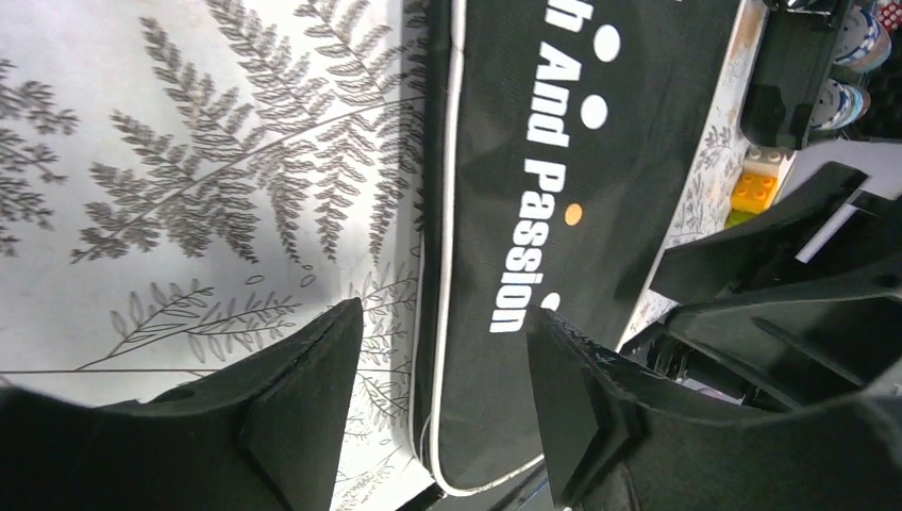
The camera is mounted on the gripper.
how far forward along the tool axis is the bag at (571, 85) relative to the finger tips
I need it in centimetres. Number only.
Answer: 7.0
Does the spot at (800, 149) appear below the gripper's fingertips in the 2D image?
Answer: no
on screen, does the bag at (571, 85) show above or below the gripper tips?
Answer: above
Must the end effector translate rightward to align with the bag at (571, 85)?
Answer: yes
